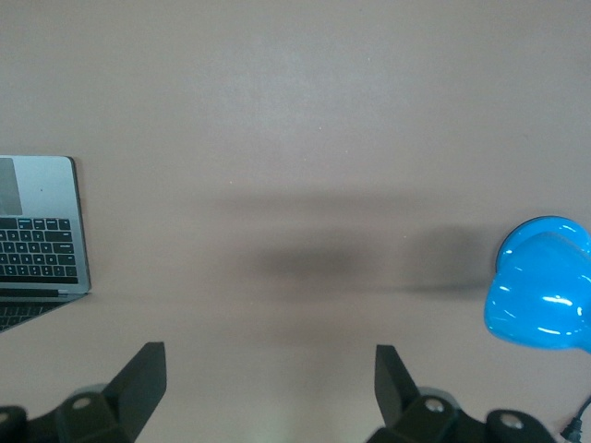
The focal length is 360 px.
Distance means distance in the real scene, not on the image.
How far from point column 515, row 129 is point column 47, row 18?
65.1 centimetres.
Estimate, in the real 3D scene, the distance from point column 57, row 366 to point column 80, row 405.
62.7 centimetres.
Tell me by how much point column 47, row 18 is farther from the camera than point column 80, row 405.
36.8 centimetres.
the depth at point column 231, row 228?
53.3 centimetres.
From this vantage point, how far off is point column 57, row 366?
59.3 centimetres.
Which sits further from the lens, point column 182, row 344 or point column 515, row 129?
Point column 182, row 344.
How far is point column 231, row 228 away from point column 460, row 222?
33.9 centimetres.
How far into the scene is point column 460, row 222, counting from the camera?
52.5 centimetres.
